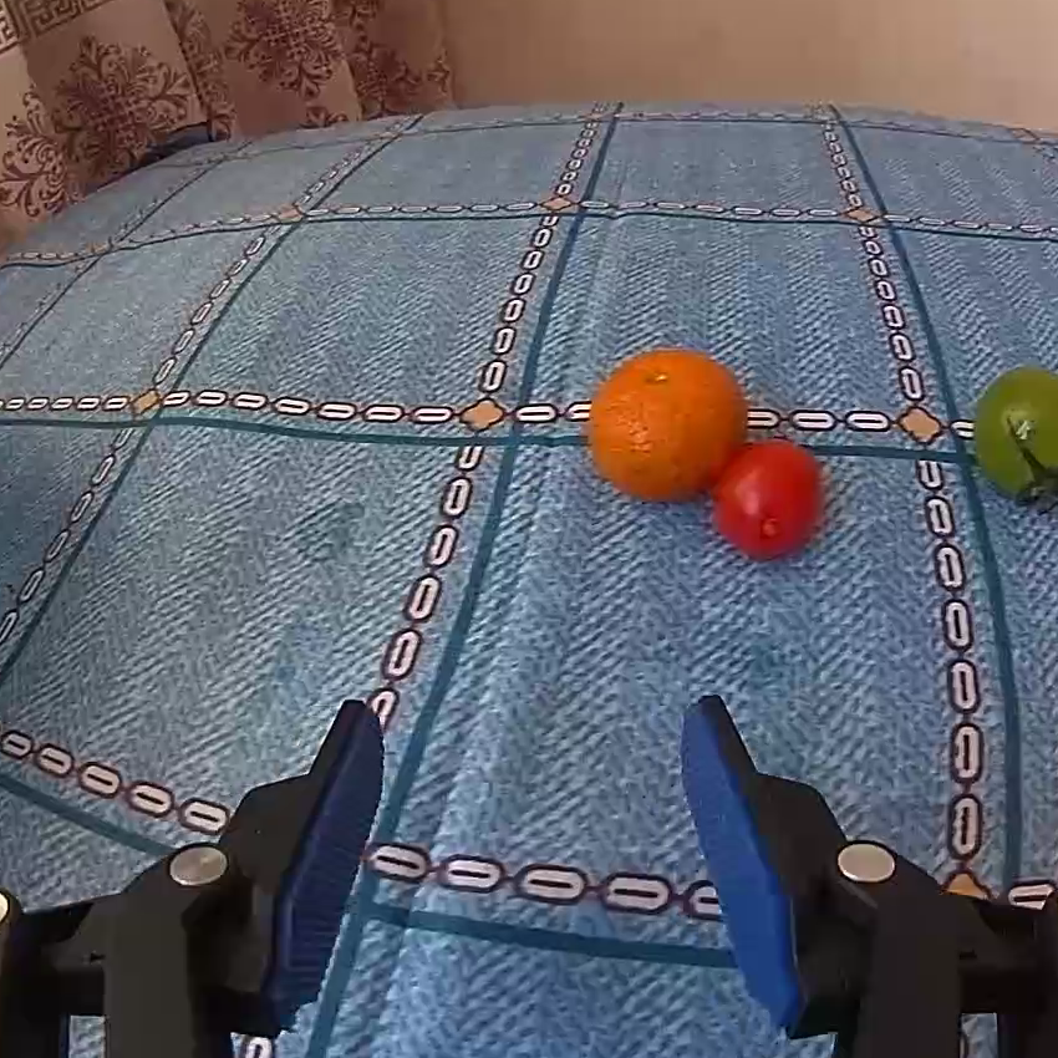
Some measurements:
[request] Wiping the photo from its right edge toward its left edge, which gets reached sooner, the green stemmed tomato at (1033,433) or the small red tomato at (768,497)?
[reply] the green stemmed tomato
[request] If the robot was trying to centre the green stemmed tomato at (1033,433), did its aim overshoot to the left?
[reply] yes
